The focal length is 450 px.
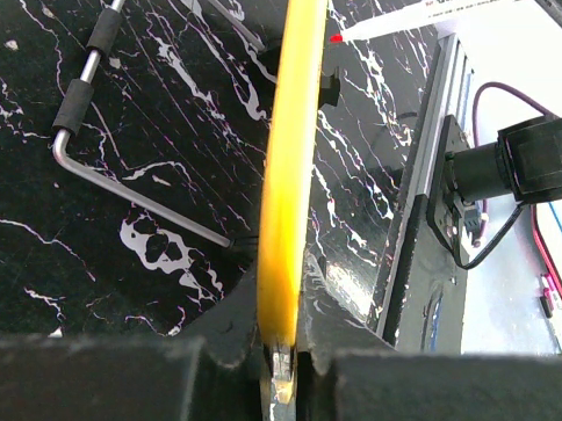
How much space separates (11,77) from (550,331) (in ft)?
2.872

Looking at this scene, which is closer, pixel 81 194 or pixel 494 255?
pixel 81 194

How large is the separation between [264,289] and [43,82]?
182mm

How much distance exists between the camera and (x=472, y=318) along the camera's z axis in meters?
0.519

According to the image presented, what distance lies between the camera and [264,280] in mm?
69

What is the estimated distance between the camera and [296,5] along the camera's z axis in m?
0.072

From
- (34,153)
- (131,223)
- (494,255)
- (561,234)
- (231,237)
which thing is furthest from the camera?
(561,234)

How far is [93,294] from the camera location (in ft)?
0.657

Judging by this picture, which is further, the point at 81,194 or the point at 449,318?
the point at 449,318

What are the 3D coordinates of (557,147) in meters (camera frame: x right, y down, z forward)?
(0.276, -0.062, 0.443)

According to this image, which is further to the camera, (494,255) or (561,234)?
(561,234)

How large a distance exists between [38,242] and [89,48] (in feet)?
0.327

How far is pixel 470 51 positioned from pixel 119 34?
68.0 cm

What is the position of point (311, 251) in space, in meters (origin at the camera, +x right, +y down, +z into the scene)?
(0.022, 0.029, 0.322)

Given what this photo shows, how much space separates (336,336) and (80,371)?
0.193 feet

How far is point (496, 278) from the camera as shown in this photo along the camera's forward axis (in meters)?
0.616

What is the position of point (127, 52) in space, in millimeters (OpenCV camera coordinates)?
(-82, -84, 240)

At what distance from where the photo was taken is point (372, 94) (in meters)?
0.451

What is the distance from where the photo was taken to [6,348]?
3.4 centimetres

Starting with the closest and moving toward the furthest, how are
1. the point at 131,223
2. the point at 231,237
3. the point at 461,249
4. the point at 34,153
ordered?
the point at 34,153 → the point at 131,223 → the point at 231,237 → the point at 461,249

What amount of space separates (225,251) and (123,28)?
5.27 inches

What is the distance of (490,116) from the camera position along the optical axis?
2.579ft

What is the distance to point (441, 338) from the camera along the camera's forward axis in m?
0.449
